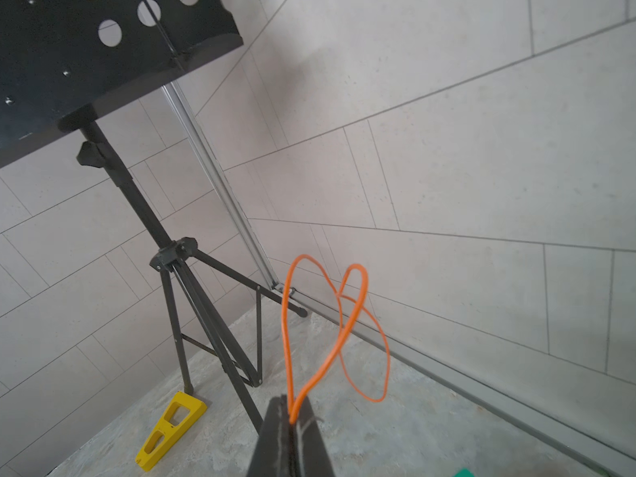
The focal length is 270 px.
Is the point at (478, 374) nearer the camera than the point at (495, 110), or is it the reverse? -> point at (495, 110)
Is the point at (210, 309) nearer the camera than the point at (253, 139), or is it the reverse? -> point at (210, 309)
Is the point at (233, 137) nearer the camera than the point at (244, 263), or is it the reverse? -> point at (233, 137)
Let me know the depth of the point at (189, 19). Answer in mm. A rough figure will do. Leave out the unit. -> 264
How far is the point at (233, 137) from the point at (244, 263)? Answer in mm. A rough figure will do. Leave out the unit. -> 367
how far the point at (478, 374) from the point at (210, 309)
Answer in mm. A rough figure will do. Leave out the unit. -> 371
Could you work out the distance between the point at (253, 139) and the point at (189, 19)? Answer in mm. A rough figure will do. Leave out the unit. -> 238
